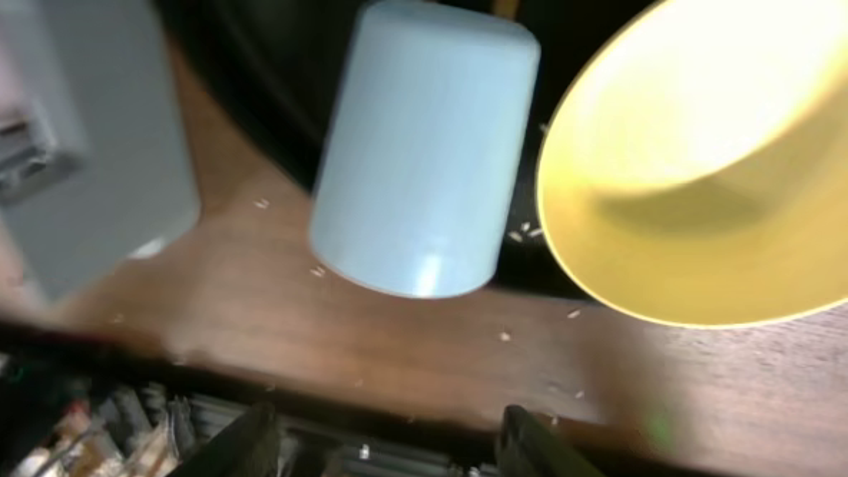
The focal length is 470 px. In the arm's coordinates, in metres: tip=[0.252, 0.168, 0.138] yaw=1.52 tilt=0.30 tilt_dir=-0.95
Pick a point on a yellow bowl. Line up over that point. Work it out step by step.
Yellow bowl: at (706, 158)
Going straight down, the gripper lands at: (439, 238)
Gap right in the image: about 0.098 m
Gap up in the image: about 0.009 m
Image right, in the arm's axes = (cos(yaw), sin(yaw)) = (cos(1.52), sin(1.52)) = (0.051, 0.999)
Image up, in the arm's axes = (-sin(yaw), cos(yaw)) = (-0.999, 0.051)
Move = gap right * image right + gap up * image up = 0.098 * (0.051, 0.999) + 0.009 * (-0.999, 0.051) = (-0.004, 0.098) m
Goal = tip + move = (0.252, 0.168) + (-0.004, 0.098) = (0.248, 0.266) m
Length of the move = sqrt((-0.004)^2 + 0.098^2) = 0.098 m
Lined up to begin with (within 0.02 m)? 0.098 >= 0.02, so no
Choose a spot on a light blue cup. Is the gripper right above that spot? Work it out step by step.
Light blue cup: at (424, 151)
Going straight down, the gripper lands at: (439, 238)
Gap right in the image: about -0.007 m
Gap up in the image: about 0.027 m
Image right, in the arm's axes = (cos(yaw), sin(yaw)) = (cos(1.52), sin(1.52)) = (0.051, 0.999)
Image up, in the arm's axes = (-sin(yaw), cos(yaw)) = (-0.999, 0.051)
Move = gap right * image right + gap up * image up = -0.007 * (0.051, 0.999) + 0.027 * (-0.999, 0.051) = (-0.027, -0.006) m
Goal = tip + move = (0.252, 0.168) + (-0.027, -0.006) = (0.225, 0.162) m
Length of the move = sqrt((-0.027)^2 + (-0.006)^2) = 0.028 m
Lined up (within 0.02 m)? 0.028 >= 0.02, so no
